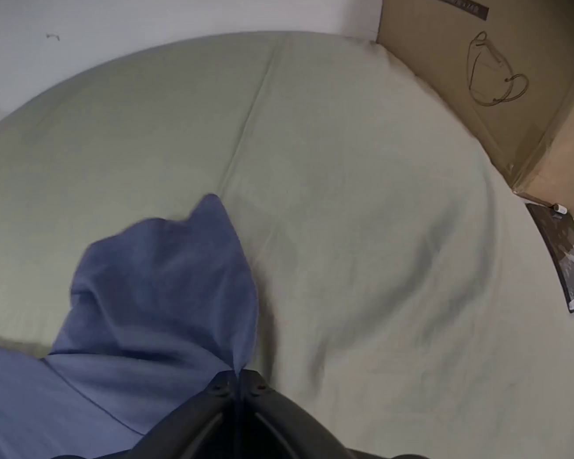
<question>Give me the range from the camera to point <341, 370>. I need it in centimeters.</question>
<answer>13.5 centimeters.</answer>
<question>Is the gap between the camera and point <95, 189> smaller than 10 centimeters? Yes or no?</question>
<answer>No.</answer>
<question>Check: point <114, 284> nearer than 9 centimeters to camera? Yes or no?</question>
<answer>No.</answer>
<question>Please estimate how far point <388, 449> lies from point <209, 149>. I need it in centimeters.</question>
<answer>28.7 centimeters.</answer>
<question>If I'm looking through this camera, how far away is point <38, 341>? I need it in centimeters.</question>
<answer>11.5 centimeters.</answer>
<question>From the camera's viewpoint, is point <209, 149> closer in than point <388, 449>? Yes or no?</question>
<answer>No.</answer>
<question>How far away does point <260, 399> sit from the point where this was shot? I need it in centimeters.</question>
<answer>7.1 centimeters.</answer>
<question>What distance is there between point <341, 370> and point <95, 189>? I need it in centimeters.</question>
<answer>27.2 centimeters.</answer>
